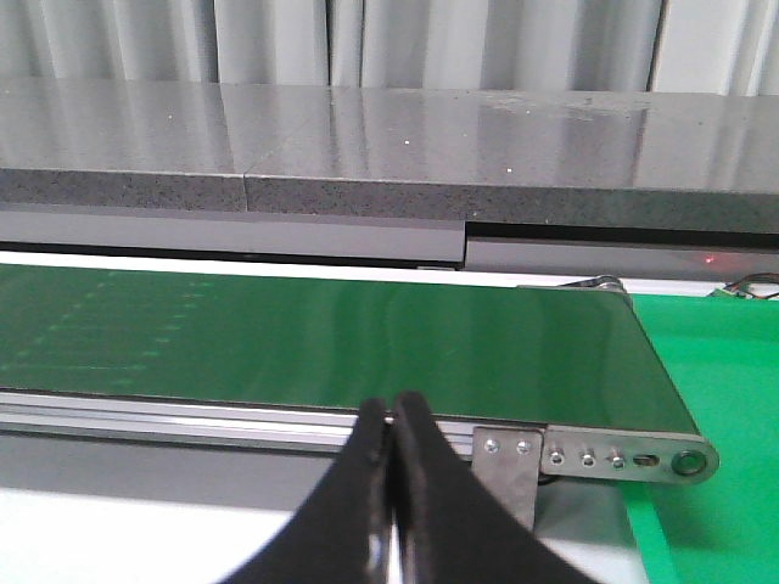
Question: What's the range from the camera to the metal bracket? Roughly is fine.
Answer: About 303 mm.

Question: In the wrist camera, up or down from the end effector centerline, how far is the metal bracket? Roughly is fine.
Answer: 120 mm down.

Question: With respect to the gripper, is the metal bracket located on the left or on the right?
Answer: Right.

